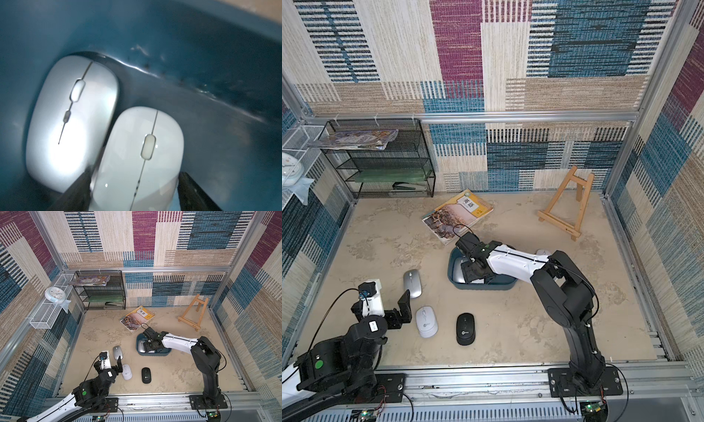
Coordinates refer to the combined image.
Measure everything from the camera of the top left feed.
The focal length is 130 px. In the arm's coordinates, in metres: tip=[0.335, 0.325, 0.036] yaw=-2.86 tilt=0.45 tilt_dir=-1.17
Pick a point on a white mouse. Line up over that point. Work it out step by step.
White mouse: pixel (137, 162)
Going straight down, the gripper lands at: (135, 180)
Error right in the picture ~ 0.002 m
Error up in the picture ~ 0.018 m
Picture right, in the arm's axes = (cos(yaw), sin(yaw)) = (cos(-2.86), sin(-2.86)) = (-0.961, -0.278)
Picture up, in the arm's axes = (-sin(yaw), cos(yaw)) = (0.278, -0.961)
Move = error right * picture right + error up * picture up = 0.002 * (-0.961, -0.278) + 0.018 * (0.278, -0.961) = (0.003, -0.018) m
Target = tip + move = (0.335, 0.325) + (0.003, -0.018) = (0.338, 0.307) m
Length of the move = sqrt(0.003**2 + (-0.018)**2) = 0.018 m
Already lined up (within 0.02 m)? 0.018 < 0.02, so yes
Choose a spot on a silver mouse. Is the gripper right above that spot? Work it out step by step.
Silver mouse: pixel (74, 118)
Going straight down, the gripper lands at: (135, 180)
Error right in the picture ~ -0.044 m
Error up in the picture ~ 0.044 m
Picture right, in the arm's axes = (cos(yaw), sin(yaw)) = (cos(-2.86), sin(-2.86)) = (-0.961, -0.278)
Picture up, in the arm's axes = (-sin(yaw), cos(yaw)) = (0.278, -0.961)
Move = error right * picture right + error up * picture up = -0.044 * (-0.961, -0.278) + 0.044 * (0.278, -0.961) = (0.055, -0.030) m
Target = tip + move = (0.335, 0.325) + (0.055, -0.030) = (0.390, 0.295) m
Length of the move = sqrt(0.055**2 + (-0.030)**2) = 0.063 m
Lined up (within 0.02 m)? 0.063 >= 0.02, so no
